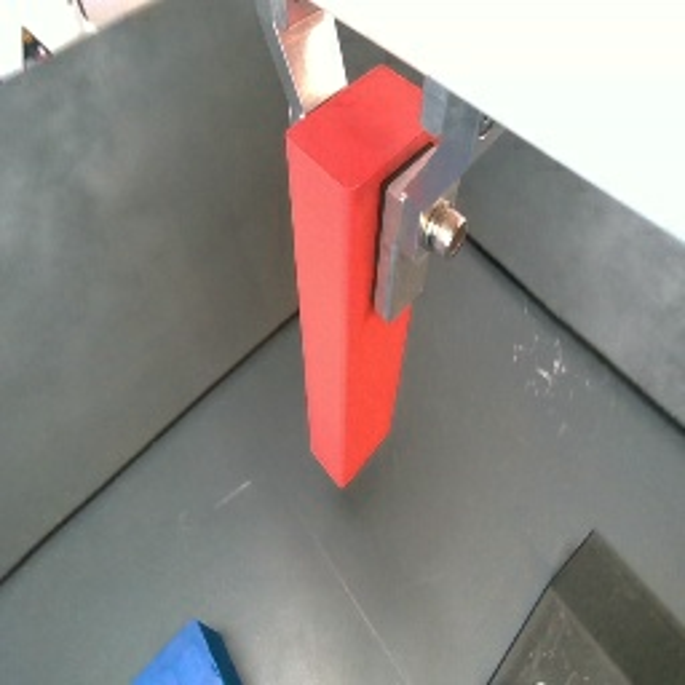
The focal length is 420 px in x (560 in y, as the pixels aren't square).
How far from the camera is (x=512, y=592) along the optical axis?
278 mm

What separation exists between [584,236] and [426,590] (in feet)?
0.831

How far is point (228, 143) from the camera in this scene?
334 mm

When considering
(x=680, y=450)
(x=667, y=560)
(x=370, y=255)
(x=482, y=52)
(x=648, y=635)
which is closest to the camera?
(x=482, y=52)

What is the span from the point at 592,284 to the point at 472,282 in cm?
9.8

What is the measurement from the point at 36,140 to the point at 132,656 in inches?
10.36

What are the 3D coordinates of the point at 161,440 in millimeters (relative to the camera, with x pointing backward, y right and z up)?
(-335, -138, -57)

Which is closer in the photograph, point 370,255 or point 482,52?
point 482,52

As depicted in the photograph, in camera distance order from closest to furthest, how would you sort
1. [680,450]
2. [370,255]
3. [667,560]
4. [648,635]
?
[370,255] < [648,635] < [667,560] < [680,450]

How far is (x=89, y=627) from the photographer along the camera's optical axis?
10.96 inches

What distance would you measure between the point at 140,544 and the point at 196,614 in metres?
0.059

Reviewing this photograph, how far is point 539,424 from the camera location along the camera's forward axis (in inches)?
12.93

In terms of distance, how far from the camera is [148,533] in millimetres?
303

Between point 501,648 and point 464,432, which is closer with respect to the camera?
point 501,648

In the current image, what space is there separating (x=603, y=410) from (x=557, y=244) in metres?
0.111

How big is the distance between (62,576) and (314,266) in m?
0.279

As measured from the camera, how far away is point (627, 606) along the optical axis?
0.810 ft

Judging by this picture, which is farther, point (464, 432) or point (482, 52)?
point (464, 432)

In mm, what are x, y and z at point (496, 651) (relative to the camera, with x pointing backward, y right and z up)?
(-264, 103, -146)

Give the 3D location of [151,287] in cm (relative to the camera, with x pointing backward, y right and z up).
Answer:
(-31.7, -13.9, 3.3)

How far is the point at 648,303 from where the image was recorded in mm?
326

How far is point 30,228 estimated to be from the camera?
0.278 meters

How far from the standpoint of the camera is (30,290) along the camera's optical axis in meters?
0.281
